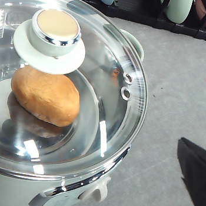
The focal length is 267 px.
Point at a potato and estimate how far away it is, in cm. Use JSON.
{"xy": [46, 95], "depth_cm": 31.3}
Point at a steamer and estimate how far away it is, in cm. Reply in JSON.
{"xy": [73, 201], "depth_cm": 29.1}
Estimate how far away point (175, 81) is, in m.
0.556
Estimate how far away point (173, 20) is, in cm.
62.9
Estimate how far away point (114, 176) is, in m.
0.392
